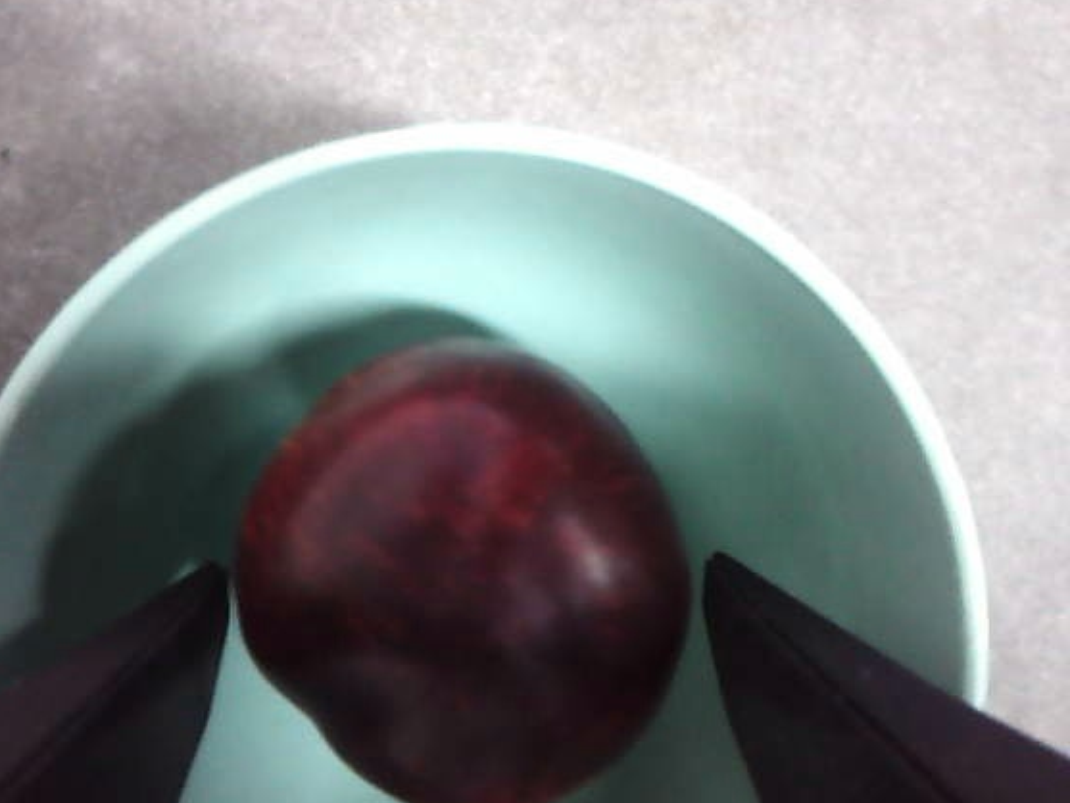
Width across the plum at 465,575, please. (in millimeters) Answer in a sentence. The estimated width of the plum at 465,575 is 57 millimeters.
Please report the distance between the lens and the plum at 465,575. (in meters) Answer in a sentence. Looking through the camera, the plum at 465,575 is about 0.097 meters away.
